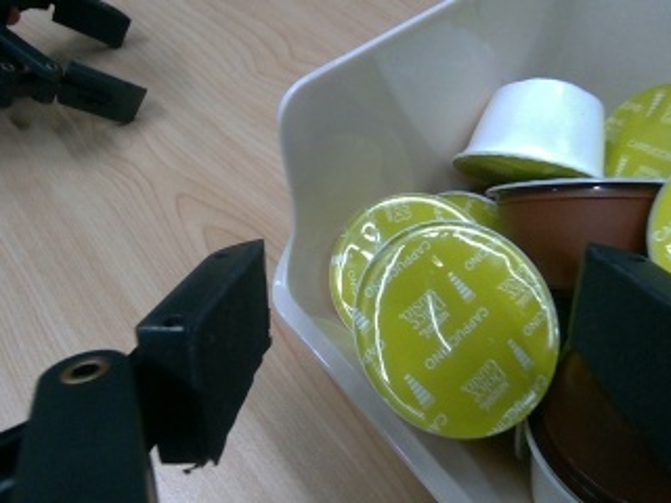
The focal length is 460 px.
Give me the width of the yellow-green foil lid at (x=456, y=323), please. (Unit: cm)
Around 5.3 centimetres

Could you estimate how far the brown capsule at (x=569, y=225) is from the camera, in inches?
Around 4.5 inches

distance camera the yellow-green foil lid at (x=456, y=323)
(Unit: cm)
Around 11.0 centimetres

